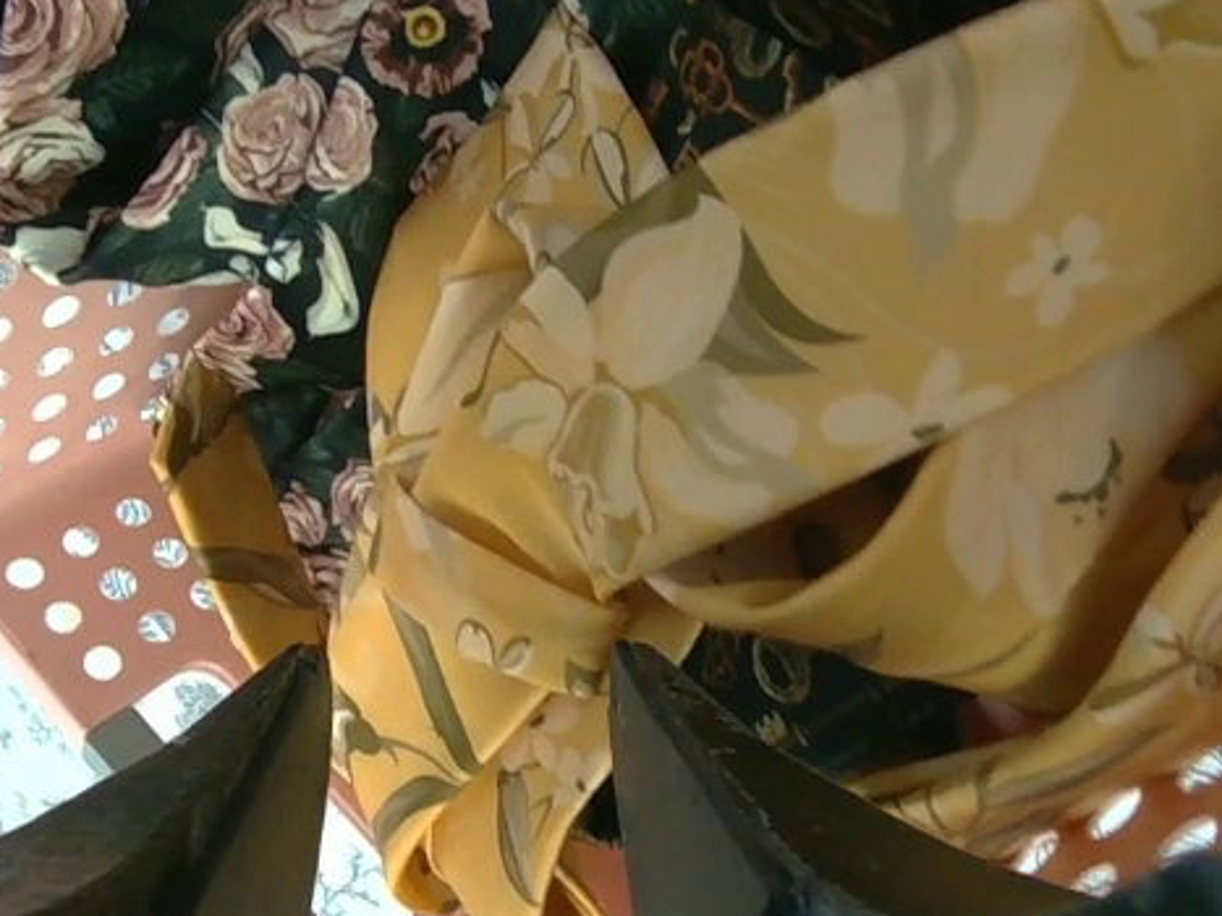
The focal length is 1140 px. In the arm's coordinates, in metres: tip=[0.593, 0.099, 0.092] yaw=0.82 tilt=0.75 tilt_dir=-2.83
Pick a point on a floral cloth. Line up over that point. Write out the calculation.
Floral cloth: at (1029, 391)
Going straight down, the gripper lands at: (495, 646)
Gap right in the picture ≈ 0.054 m
Gap up in the picture ≈ 0.048 m
Picture right, in the arm's axes = (cos(yaw), sin(yaw)) = (cos(0.82), sin(0.82)) = (0.682, 0.731)
Picture up, in the arm's axes = (-sin(yaw), cos(yaw)) = (-0.731, 0.682)
Move = gap right × picture right + gap up × picture up = 0.054 × (0.682, 0.731) + 0.048 × (-0.731, 0.682) = (0.002, 0.072) m
Goal = tip + move = (0.593, 0.099) + (0.002, 0.072) = (0.595, 0.171) m
Length of the move = √(0.002² + 0.072²) = 0.072 m
Already lined up (within 0.02 m)? 0.072 ≥ 0.02, so no
